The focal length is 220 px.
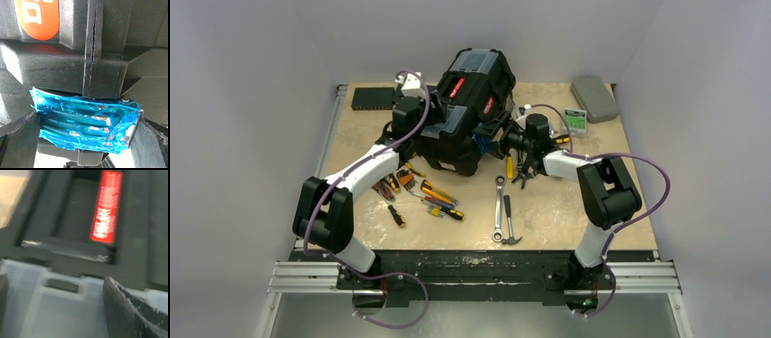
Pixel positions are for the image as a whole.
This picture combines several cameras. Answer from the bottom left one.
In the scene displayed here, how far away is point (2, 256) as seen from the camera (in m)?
0.158

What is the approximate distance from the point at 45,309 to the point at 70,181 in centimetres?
12.5

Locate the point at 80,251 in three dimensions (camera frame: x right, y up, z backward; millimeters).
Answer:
(-4, 2, -170)

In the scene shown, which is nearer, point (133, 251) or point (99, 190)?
point (133, 251)

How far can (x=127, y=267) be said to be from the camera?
0.535 ft

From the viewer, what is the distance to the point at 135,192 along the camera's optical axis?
0.658 feet

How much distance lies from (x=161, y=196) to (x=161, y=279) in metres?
0.079

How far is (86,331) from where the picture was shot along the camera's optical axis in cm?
14.3

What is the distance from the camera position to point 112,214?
0.195m

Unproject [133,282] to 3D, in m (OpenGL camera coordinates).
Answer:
(0.033, -0.019, -0.158)

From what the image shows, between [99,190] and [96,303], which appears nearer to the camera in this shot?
[96,303]

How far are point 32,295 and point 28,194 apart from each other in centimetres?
8.9

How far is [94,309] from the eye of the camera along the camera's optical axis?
0.491ft

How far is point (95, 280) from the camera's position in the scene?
159 millimetres

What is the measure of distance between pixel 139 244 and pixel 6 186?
348 millimetres

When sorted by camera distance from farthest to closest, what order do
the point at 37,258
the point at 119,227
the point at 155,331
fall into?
the point at 119,227, the point at 37,258, the point at 155,331

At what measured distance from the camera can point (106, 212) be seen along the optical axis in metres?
0.195
